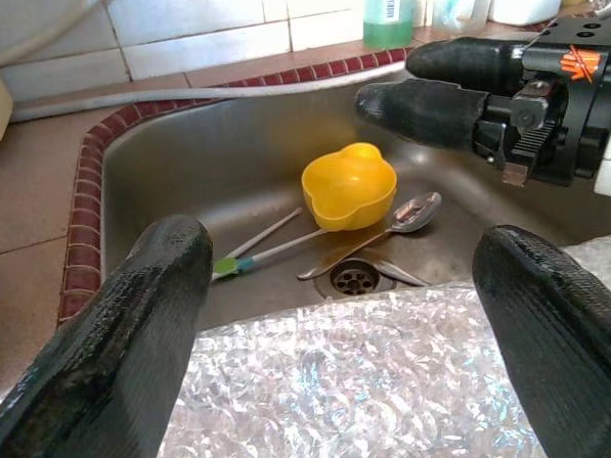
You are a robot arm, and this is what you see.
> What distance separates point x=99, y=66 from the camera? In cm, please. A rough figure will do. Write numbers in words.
forty-five centimetres
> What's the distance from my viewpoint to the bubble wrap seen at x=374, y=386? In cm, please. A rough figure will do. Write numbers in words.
thirteen centimetres
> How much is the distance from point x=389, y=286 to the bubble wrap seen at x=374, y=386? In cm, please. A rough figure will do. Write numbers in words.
thirty centimetres
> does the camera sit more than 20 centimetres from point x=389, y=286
yep
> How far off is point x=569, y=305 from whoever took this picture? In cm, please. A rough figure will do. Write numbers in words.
seven centimetres
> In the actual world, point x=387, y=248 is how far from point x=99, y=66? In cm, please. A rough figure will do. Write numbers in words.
thirty-seven centimetres
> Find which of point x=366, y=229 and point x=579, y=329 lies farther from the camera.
point x=366, y=229
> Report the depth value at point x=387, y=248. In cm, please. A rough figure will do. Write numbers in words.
forty-six centimetres
